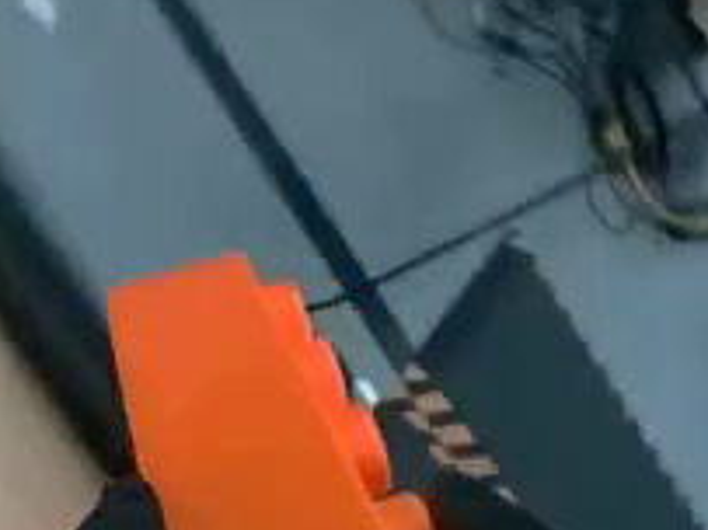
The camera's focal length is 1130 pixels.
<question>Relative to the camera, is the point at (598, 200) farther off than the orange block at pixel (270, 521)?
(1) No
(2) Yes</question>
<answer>(2)</answer>
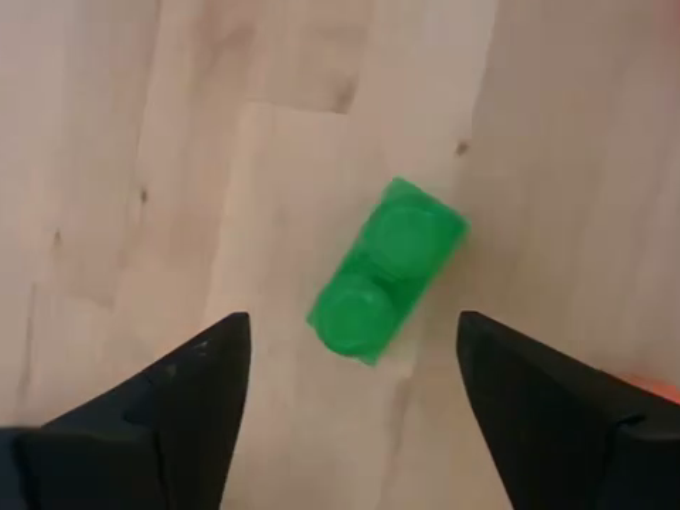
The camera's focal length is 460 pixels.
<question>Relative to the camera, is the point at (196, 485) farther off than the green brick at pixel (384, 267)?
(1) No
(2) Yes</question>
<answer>(1)</answer>
